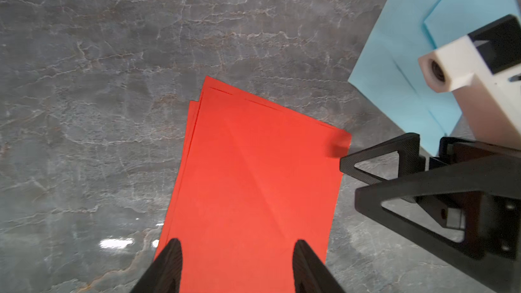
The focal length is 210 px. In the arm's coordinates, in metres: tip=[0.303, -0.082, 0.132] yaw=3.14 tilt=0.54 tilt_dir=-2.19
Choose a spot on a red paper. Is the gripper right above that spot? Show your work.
Red paper: pixel (259, 179)
Going straight down, the gripper lands at: (193, 180)
Error right in the image ≈ 0.072 m
Error up in the image ≈ -0.004 m
Image right, in the arm's axes = (cos(yaw), sin(yaw)) = (cos(3.14), sin(3.14)) = (-1.000, 0.002)
Image up, in the arm's axes = (-sin(yaw), cos(yaw)) = (-0.002, -1.000)
Move = error right × image right + error up × image up = 0.072 × (-1.000, 0.002) + (-0.004) × (-0.002, -1.000) = (-0.072, 0.004) m
New position = tip + move = (0.303, -0.082) + (-0.072, 0.004) = (0.231, -0.078) m
Length of the move = √((-0.072)² + 0.004²) = 0.072 m
Lined up (within 0.02 m)? 0.072 ≥ 0.02, so no
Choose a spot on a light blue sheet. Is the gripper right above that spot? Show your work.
Light blue sheet: pixel (376, 76)
Going straight down, the gripper lands at: (193, 180)
Error right in the image ≈ 0.234 m
Error up in the image ≈ 0.108 m
Image right, in the arm's axes = (cos(yaw), sin(yaw)) = (cos(3.14), sin(3.14)) = (-1.000, 0.002)
Image up, in the arm's axes = (-sin(yaw), cos(yaw)) = (-0.002, -1.000)
Move = error right × image right + error up × image up = 0.234 × (-1.000, 0.002) + 0.108 × (-0.002, -1.000) = (-0.234, -0.108) m
New position = tip + move = (0.303, -0.082) + (-0.234, -0.108) = (0.069, -0.190) m
Length of the move = √((-0.234)² + (-0.108)²) = 0.258 m
Lined up (within 0.02 m)? 0.258 ≥ 0.02, so no
